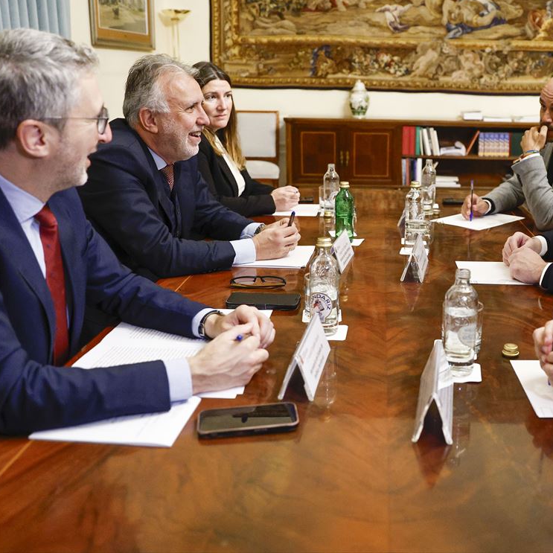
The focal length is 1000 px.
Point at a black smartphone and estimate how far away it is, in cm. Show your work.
Pixel: (247, 420)
Edge pixels: (197, 424), (296, 415)
Apparent span = √((296 − 197)² + (424 − 415)²) = 99 px
Real span ≈ 14.9 cm
Depth = focal length × real span / apparent span = 1000 × 14.9 / 99 = 150.5 cm
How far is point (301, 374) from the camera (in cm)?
161.9
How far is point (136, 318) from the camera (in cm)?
190.6
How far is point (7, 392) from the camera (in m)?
1.463
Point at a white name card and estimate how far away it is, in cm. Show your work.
Pixel: (436, 392)
Edge pixels: (439, 341), (446, 442)
Apparent span = √((446 − 439)² + (442 − 341)²) = 101 px
Real span ≈ 15.4 cm
Depth = focal length × real span / apparent span = 1000 × 15.4 / 101 = 152.5 cm
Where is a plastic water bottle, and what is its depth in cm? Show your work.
Pixel: (460, 324)
Edge pixels: (459, 375), (461, 268)
Apparent span = √((461 − 459)² + (375 − 268)²) = 107 px
Real span ≈ 19.2 cm
Depth = focal length × real span / apparent span = 1000 × 19.2 / 107 = 179.4 cm
